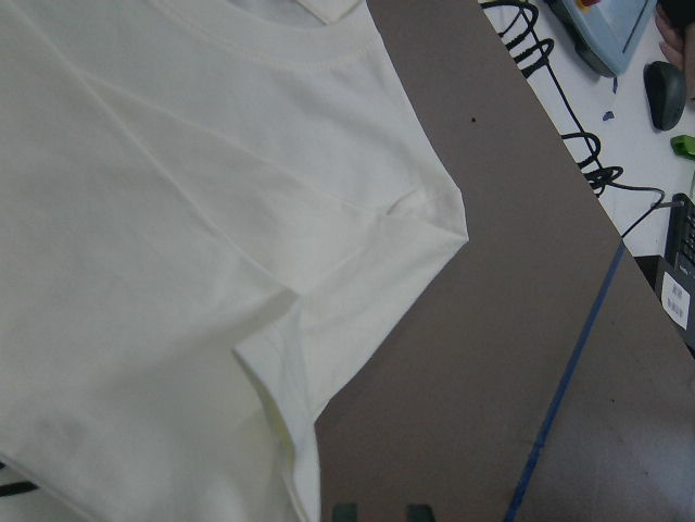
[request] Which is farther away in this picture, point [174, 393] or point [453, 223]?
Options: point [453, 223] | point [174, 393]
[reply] point [453, 223]
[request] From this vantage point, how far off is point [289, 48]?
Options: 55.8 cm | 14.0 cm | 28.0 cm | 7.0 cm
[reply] 28.0 cm
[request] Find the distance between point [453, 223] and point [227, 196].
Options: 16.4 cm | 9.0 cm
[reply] 16.4 cm
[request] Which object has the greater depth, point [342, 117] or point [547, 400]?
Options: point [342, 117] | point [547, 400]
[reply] point [547, 400]
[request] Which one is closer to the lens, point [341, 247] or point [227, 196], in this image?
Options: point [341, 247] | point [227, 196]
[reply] point [227, 196]
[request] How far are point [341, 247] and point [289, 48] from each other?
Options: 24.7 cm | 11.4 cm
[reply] 11.4 cm
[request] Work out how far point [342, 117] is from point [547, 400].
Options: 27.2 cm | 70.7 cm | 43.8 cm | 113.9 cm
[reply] 27.2 cm
